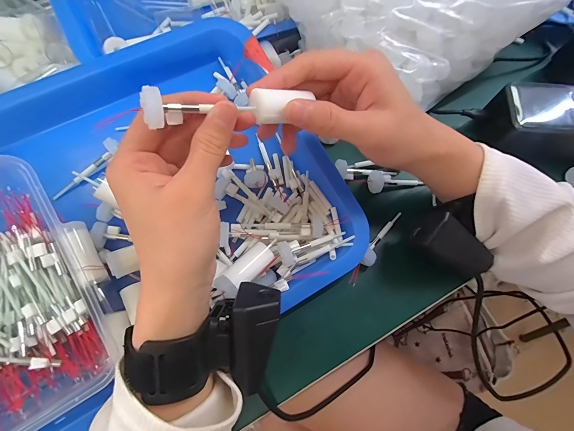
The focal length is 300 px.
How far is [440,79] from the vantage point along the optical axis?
28.6cm

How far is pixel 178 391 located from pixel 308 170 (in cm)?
19.2

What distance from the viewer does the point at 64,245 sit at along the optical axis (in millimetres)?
218

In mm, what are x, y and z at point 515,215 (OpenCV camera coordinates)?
(159, 0, 209)

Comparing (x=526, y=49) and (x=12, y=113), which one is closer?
(x=12, y=113)

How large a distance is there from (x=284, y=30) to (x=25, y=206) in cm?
28.3

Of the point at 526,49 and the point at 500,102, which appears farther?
the point at 526,49

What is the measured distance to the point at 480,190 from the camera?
0.700ft

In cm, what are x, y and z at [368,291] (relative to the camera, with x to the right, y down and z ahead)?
(7.2, 6.7, 26.7)

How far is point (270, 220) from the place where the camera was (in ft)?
0.861

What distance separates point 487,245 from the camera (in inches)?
9.49

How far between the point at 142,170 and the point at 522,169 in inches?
9.86

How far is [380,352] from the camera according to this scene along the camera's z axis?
370mm

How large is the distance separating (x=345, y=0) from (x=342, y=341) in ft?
0.980

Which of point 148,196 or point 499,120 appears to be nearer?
point 148,196

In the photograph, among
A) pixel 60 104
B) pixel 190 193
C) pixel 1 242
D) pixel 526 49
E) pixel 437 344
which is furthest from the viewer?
pixel 437 344

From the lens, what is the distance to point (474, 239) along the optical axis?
0.772 ft

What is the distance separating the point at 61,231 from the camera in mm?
221

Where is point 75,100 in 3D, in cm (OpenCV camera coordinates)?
(-19.4, -10.5, 27.5)

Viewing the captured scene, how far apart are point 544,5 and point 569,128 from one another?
0.372 ft

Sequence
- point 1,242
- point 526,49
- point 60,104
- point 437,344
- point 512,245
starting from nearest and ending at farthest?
point 1,242
point 512,245
point 60,104
point 526,49
point 437,344

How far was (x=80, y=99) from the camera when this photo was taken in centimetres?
27.7

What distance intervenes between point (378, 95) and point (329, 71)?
0.113ft
